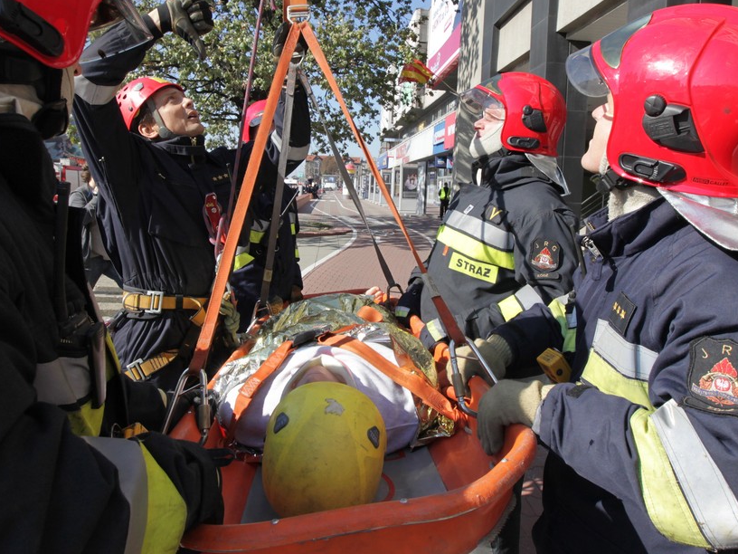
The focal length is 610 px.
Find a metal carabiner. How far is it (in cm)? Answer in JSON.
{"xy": [458, 382], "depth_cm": 125.7}
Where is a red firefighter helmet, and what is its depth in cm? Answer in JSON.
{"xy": [521, 110], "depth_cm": 190.5}
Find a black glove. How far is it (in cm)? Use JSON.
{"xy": [192, 475], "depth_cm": 85.8}
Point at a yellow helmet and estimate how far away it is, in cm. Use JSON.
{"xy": [323, 450], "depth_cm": 105.0}
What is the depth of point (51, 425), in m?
0.703
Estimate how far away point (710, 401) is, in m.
0.836
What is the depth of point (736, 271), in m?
0.887
